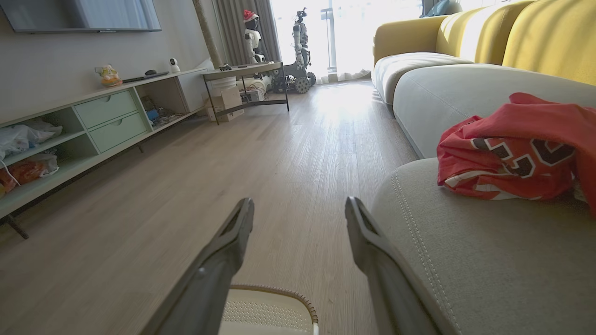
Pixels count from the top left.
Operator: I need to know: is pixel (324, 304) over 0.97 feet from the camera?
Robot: yes
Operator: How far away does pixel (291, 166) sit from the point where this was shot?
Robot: Estimated at 4.3 feet.
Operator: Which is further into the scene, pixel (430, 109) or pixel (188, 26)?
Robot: Farther: pixel (188, 26)
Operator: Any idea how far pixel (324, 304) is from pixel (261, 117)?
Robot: Somewhere around 6.7 feet.
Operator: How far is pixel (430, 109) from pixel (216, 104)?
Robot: 6.6 feet or so.
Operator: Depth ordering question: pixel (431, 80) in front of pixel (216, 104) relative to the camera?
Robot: yes
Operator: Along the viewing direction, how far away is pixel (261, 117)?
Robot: Roughly 7.9 feet from the viewpoint.
